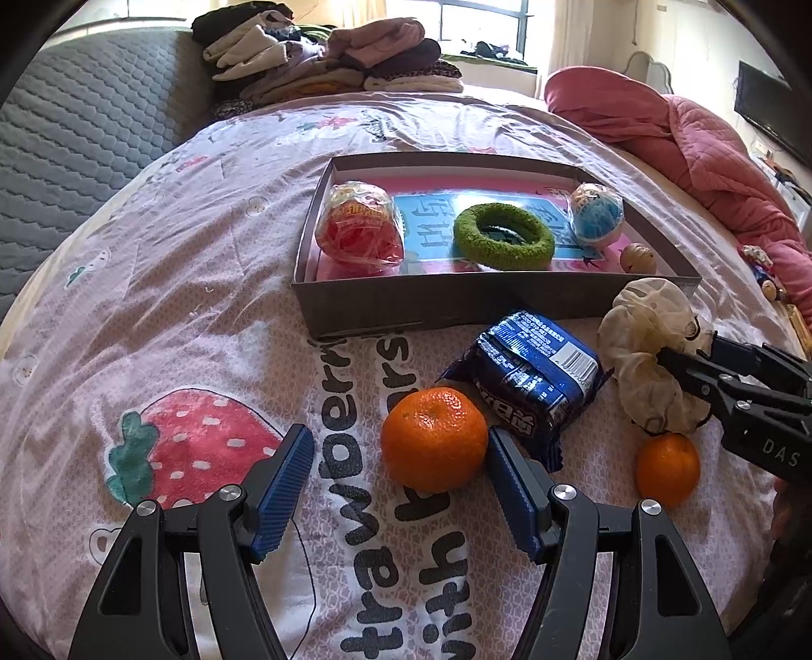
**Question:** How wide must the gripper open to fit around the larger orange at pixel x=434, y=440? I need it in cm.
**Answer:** around 3.9 cm

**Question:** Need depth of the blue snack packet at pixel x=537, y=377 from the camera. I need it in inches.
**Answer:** around 4.5 in

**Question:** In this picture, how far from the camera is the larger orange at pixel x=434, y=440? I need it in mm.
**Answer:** around 100 mm

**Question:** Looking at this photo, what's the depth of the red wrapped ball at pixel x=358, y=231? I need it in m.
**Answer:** around 0.165 m

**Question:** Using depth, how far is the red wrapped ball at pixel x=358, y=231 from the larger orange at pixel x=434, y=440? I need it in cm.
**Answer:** around 12.0 cm

